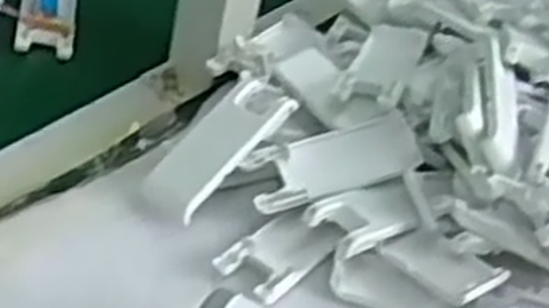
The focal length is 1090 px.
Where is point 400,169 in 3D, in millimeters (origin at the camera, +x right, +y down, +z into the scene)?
(72, 9, 634)

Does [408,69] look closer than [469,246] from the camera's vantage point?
No

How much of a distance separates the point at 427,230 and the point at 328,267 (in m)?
0.07

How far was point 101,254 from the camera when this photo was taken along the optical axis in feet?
1.94

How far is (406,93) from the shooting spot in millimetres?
684

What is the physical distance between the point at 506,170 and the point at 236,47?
183 mm

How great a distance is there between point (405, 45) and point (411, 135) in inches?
3.35

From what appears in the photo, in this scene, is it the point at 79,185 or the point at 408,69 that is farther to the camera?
the point at 408,69

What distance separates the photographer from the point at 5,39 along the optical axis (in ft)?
2.38

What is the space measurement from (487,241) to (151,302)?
190mm

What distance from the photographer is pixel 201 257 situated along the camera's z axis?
0.60 metres

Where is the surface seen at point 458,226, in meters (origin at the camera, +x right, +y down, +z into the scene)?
(0.103, 0.041, 0.622)

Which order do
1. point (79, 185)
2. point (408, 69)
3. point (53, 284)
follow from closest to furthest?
point (53, 284) < point (79, 185) < point (408, 69)

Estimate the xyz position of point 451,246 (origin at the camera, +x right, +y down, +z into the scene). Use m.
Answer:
(0.099, 0.052, 0.620)

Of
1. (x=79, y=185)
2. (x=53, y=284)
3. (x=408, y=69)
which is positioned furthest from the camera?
(x=408, y=69)

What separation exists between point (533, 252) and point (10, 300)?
0.29 meters

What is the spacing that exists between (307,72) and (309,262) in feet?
0.43

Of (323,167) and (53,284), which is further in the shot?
(323,167)

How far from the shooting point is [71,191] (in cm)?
62.1

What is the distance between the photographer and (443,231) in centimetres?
63.0

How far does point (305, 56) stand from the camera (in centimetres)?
70.0

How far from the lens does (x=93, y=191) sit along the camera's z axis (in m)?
0.62

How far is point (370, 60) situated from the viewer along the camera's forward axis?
0.70 m
